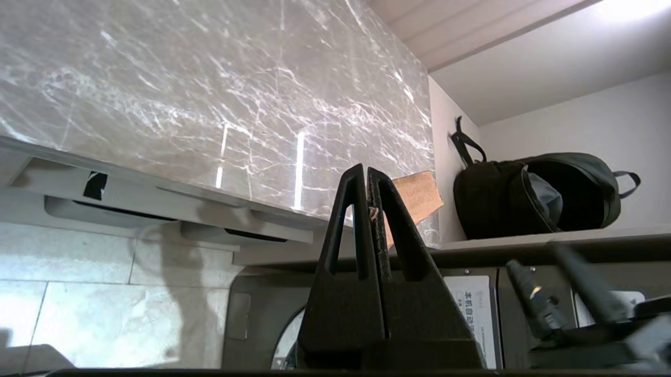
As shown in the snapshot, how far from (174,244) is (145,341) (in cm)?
33.3

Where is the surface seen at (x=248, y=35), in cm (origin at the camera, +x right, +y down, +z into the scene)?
(-13.0, -23.7, 51.6)

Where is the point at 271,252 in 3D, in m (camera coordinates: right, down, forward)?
(-0.232, 0.223, 1.258)

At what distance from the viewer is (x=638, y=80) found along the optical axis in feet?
3.32

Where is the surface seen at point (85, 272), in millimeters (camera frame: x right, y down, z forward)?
(-761, 245, 1036)

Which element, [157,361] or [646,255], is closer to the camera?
[646,255]

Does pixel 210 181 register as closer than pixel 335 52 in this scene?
Yes

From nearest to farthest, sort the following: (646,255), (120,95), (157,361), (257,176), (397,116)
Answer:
(120,95) < (257,176) < (646,255) < (397,116) < (157,361)

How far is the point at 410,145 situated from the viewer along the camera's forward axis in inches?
34.11

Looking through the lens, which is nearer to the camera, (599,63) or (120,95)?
(120,95)

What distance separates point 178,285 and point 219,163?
1.00 m

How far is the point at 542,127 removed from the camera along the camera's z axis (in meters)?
1.16

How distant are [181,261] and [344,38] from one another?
0.99 metres

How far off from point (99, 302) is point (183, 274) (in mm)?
276

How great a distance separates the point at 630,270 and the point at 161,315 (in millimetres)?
1298

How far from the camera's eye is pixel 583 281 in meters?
0.32

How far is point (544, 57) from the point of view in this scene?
0.97m

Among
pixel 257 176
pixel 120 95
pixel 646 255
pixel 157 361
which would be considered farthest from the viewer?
pixel 157 361

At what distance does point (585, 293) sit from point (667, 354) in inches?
2.57

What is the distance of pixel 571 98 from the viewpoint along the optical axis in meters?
1.12

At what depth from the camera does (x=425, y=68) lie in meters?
1.05

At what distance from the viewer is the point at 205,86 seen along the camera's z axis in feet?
1.43

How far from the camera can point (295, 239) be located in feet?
3.67
